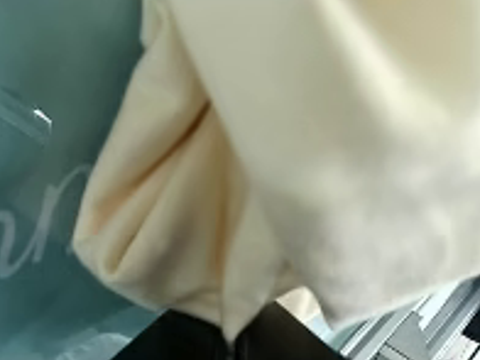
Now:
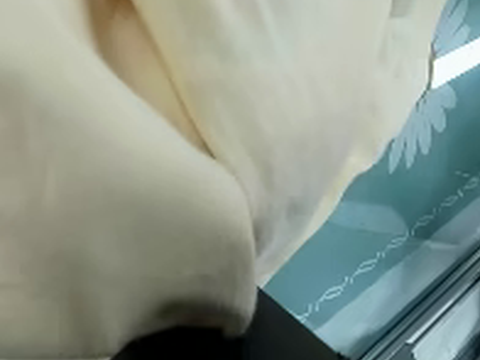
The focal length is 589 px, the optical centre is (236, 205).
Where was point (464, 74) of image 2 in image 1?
out of view
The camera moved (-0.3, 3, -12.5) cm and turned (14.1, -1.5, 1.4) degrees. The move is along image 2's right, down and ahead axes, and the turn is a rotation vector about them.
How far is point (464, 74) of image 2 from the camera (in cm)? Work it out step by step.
Match in image 1: out of view, so can't triangulate
Depth ≈ 39.5 cm
